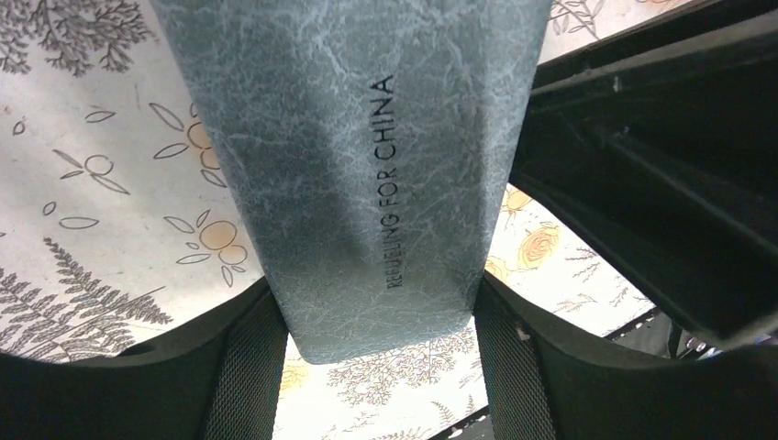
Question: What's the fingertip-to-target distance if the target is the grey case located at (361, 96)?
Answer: 8.6 centimetres

